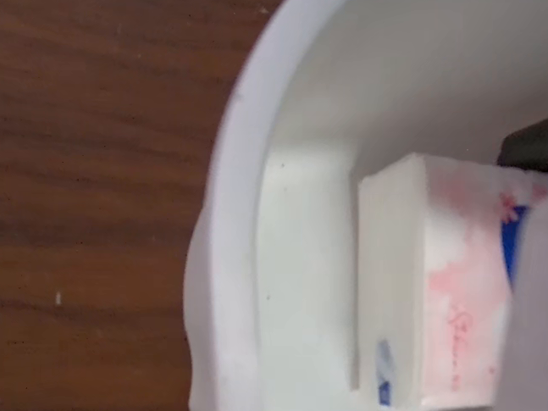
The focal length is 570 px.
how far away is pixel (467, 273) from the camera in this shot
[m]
0.120 m
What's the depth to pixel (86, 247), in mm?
126 mm
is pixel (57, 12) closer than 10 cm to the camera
no
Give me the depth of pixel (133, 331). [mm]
126 mm
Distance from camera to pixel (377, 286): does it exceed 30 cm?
no
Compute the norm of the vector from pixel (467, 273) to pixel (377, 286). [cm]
2.1 cm
